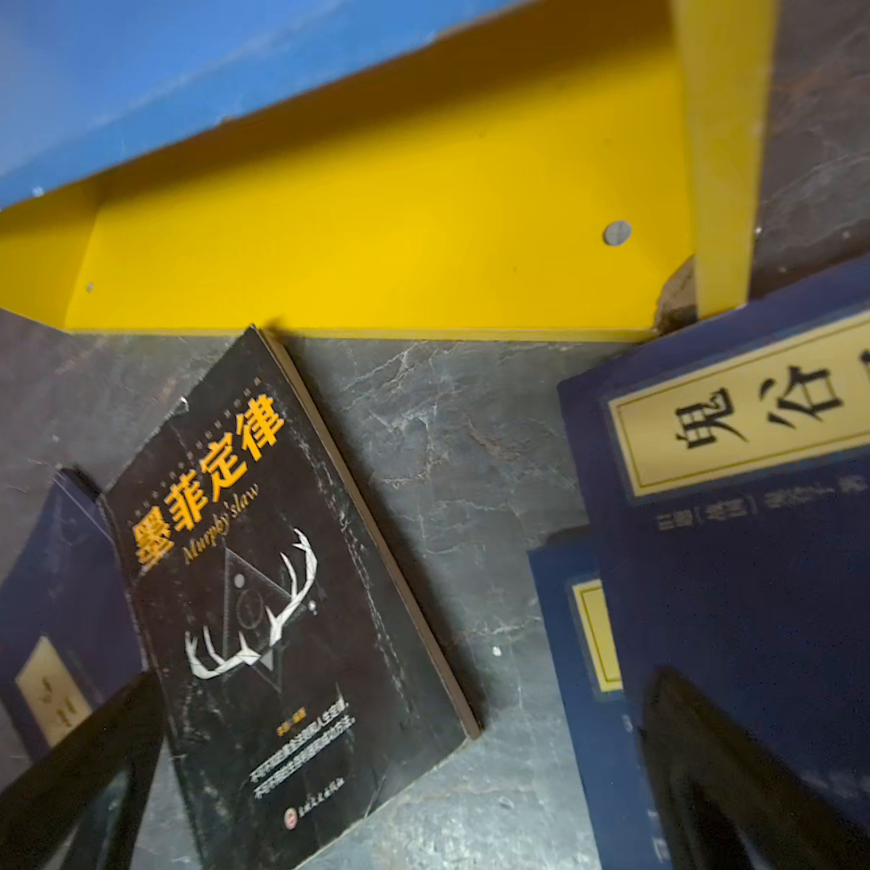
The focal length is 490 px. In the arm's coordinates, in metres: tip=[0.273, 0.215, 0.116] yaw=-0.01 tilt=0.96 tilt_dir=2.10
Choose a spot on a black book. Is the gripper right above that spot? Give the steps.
Black book: at (320, 711)
Where the gripper would land: (549, 654)
Gap right in the image ≈ -0.095 m
Gap up in the image ≈ -0.025 m
Image right, in the arm's axes = (cos(yaw), sin(yaw)) = (cos(-0.01), sin(-0.01)) = (1.000, -0.010)
Image up, in the arm's axes = (-sin(yaw), cos(yaw)) = (0.010, 1.000)
Move = gap right × image right + gap up × image up = -0.095 × (1.000, -0.010) + (-0.025) × (0.010, 1.000) = (-0.095, -0.024) m
Goal = tip + move = (0.273, 0.215) + (-0.095, -0.024) = (0.178, 0.191) m
Distance to move = √((-0.095)² + (-0.024)²) = 0.098 m
Lined up (within 0.02 m)? 0.098 ≥ 0.02, so no
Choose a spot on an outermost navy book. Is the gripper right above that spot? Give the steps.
Outermost navy book: at (624, 820)
Where the gripper would land: (549, 654)
Gap right in the image ≈ 0.019 m
Gap up in the image ≈ -0.039 m
Image right, in the arm's axes = (cos(yaw), sin(yaw)) = (cos(-0.01), sin(-0.01)) = (1.000, -0.010)
Image up, in the arm's axes = (-sin(yaw), cos(yaw)) = (0.010, 1.000)
Move = gap right × image right + gap up × image up = 0.019 × (1.000, -0.010) + (-0.039) × (0.010, 1.000) = (0.019, -0.039) m
Goal = tip + move = (0.273, 0.215) + (0.019, -0.039) = (0.292, 0.176) m
Distance to move = √(0.019² + (-0.039)²) = 0.043 m
Lined up (within 0.02 m)? 0.043 ≥ 0.02, so no
